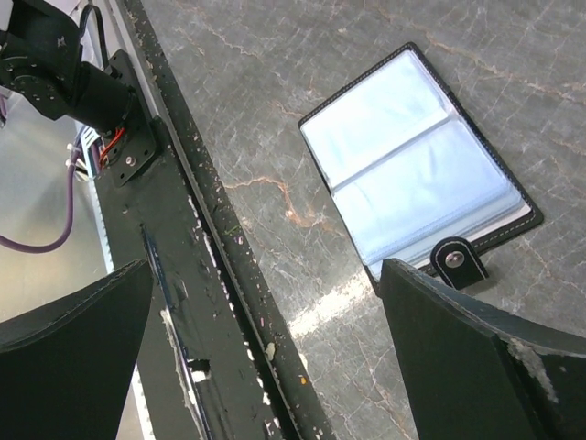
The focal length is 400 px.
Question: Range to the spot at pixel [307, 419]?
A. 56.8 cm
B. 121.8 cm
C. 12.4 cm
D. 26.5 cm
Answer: D

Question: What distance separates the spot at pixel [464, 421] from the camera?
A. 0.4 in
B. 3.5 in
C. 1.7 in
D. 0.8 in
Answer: B

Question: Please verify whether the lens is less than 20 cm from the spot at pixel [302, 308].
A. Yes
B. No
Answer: B

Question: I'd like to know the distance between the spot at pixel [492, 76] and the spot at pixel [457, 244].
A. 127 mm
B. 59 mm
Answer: A

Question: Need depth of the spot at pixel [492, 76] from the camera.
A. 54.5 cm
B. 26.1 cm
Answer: B

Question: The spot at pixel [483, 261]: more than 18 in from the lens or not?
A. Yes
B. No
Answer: B

